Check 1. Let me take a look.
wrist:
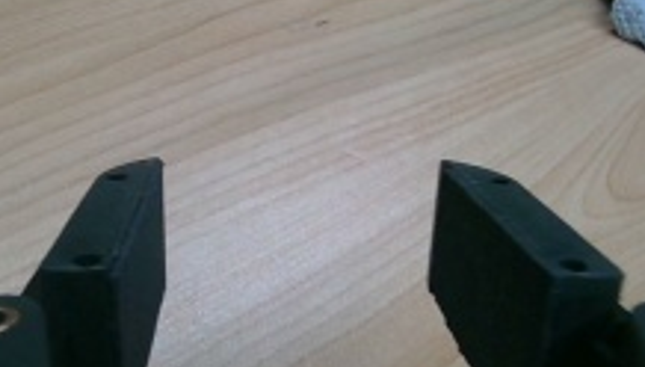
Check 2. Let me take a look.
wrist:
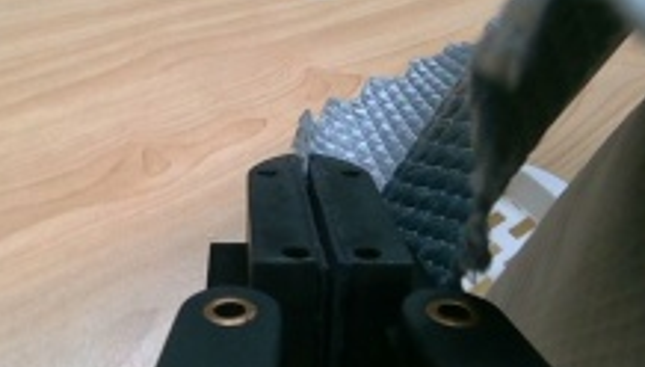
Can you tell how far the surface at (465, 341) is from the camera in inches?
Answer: 2.7
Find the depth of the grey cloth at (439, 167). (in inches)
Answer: 4.7
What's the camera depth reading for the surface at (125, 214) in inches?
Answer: 9.0
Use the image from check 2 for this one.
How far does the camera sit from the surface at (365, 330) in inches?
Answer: 3.2
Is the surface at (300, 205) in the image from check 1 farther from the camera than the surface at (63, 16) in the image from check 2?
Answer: Nope
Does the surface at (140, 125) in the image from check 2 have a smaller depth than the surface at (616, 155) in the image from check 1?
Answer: Nope
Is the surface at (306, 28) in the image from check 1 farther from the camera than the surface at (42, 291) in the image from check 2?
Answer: Yep
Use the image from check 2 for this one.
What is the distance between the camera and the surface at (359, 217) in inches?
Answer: 3.5
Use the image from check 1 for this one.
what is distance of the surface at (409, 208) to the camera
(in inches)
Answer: 7.5
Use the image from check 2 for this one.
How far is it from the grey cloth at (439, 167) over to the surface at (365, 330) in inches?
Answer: 1.9
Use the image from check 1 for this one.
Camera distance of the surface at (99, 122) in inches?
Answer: 7.1
